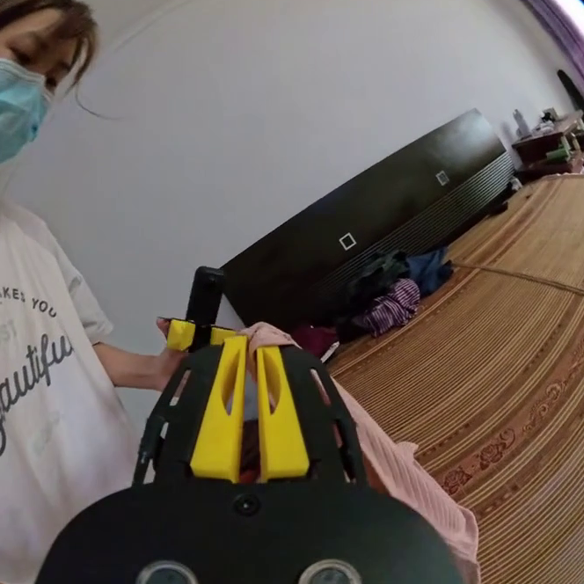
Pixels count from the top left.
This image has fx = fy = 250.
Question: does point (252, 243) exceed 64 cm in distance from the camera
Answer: Yes.

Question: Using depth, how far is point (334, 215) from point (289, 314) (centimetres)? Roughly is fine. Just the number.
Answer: 50

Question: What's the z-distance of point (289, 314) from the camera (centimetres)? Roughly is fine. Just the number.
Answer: 118

